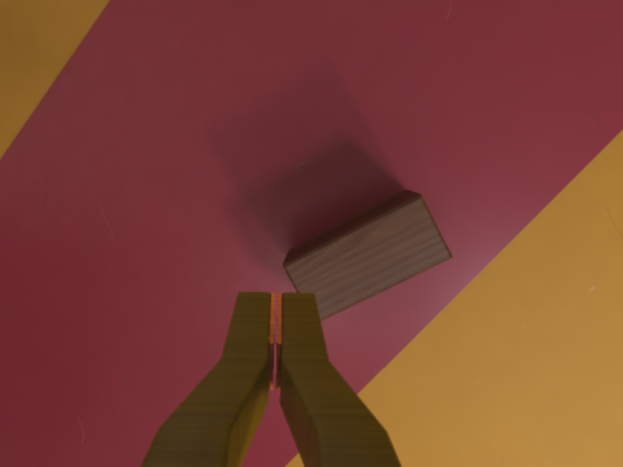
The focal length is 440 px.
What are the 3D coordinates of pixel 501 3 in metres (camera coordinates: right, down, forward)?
(0.100, -0.122, 0.237)

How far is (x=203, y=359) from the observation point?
0.28 m

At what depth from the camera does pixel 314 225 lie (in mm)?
259

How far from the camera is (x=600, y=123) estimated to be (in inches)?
9.65

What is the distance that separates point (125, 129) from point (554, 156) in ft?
0.81

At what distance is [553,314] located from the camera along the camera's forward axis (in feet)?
0.86

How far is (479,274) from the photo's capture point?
0.856 feet

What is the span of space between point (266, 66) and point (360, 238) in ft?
0.37

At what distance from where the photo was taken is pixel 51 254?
10.53 inches

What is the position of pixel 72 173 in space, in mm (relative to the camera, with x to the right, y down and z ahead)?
(-146, -37, 259)

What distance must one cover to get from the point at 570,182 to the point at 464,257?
0.07 m

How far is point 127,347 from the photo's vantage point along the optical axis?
27.6cm

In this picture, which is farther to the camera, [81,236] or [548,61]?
[81,236]

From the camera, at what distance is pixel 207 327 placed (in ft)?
0.89

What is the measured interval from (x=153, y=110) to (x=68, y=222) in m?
0.09
